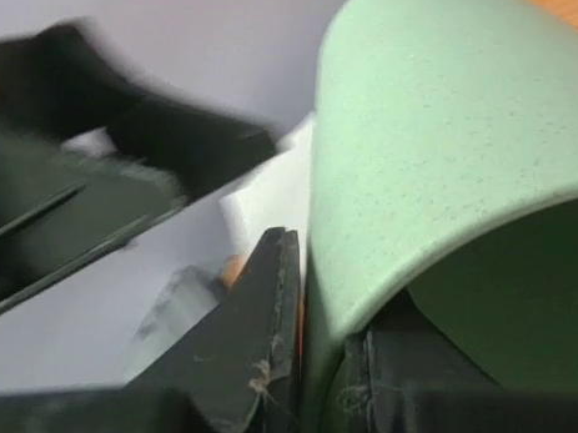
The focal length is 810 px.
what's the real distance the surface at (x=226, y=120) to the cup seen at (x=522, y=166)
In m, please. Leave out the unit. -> 0.248
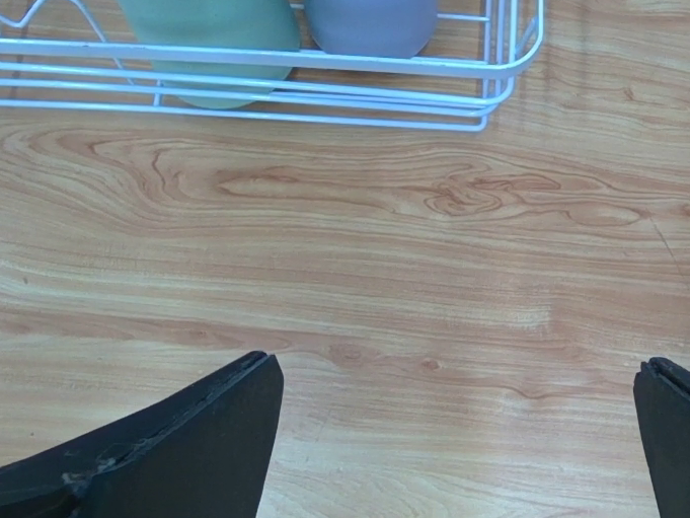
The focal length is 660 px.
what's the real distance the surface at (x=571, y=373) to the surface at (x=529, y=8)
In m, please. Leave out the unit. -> 0.237
